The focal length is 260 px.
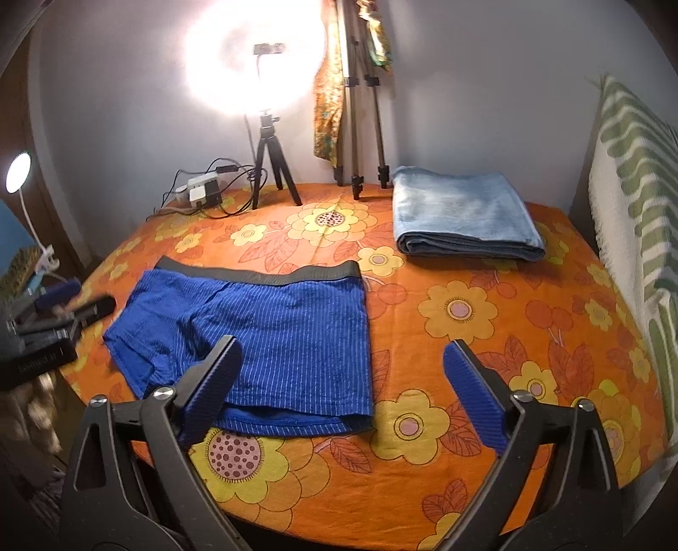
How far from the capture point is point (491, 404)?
6.5 centimetres

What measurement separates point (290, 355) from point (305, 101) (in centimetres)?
51.9

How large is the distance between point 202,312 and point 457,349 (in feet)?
0.953

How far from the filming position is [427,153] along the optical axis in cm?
52.5

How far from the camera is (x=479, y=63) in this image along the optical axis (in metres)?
0.359

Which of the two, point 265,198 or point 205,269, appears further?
point 265,198

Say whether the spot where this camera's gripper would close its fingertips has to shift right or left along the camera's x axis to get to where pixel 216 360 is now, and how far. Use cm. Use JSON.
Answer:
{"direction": "left", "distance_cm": 4.8}

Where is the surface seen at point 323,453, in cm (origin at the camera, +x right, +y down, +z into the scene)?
(-1.5, 15.9, 18.3)

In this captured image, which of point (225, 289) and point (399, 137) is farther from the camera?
point (399, 137)

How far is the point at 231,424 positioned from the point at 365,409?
12.7 cm

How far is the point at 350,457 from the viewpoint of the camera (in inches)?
7.05

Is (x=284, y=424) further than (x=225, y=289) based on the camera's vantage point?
No

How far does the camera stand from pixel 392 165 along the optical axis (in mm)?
563

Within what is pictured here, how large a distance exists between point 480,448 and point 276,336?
0.242m

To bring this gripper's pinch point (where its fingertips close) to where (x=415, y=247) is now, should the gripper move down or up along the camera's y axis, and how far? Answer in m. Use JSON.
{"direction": "up", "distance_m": 0.066}

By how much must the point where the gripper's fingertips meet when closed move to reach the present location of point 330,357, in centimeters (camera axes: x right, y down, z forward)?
(-1.1, 5.2, 12.2)

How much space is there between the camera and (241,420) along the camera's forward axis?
0.203 meters

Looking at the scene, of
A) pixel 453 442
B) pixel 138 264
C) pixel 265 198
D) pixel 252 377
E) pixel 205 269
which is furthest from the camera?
pixel 265 198

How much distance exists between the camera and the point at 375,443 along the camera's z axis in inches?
7.39

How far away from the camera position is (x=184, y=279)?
14.03 inches

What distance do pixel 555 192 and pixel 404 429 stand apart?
26.25 inches

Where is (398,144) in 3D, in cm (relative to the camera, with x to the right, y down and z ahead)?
(12.9, -27.5, 52.9)

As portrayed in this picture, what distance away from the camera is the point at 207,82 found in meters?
0.484

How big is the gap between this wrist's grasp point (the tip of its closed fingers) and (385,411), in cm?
13.2

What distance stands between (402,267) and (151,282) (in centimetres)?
41.3

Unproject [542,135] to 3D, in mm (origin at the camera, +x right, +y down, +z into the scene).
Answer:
(468, -308, 410)

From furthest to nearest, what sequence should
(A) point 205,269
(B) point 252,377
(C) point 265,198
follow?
1. (C) point 265,198
2. (A) point 205,269
3. (B) point 252,377
